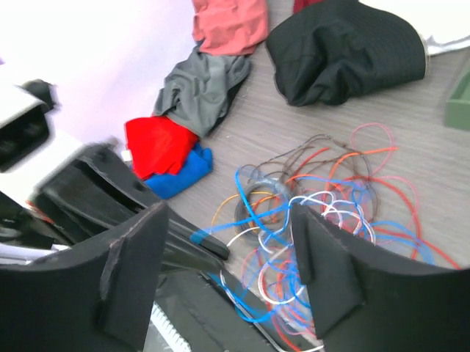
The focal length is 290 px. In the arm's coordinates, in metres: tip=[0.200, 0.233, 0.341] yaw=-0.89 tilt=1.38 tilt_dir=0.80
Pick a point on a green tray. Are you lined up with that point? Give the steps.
Green tray: at (457, 105)
Spot straight below the gripper: (355, 280)
Offset right in the image ≈ 0.169 m
Offset up in the image ≈ 0.189 m
Image right, in the arm's axes = (cos(yaw), sin(yaw)) = (cos(-0.89), sin(-0.89)) = (0.629, -0.777)
Image up, in the arm's axes = (-sin(yaw), cos(yaw)) = (0.777, 0.629)
Move = offset right × image right + offset up × image up = 0.169 × (0.629, -0.777) + 0.189 × (0.777, 0.629) = (0.253, -0.012) m
New position = tip + move = (0.200, 0.233) + (0.253, -0.012) = (0.453, 0.221) m
Distance to move = √(0.253² + (-0.012)²) = 0.253 m
Lined up (within 0.02 m)? 0.253 ≥ 0.02, so no
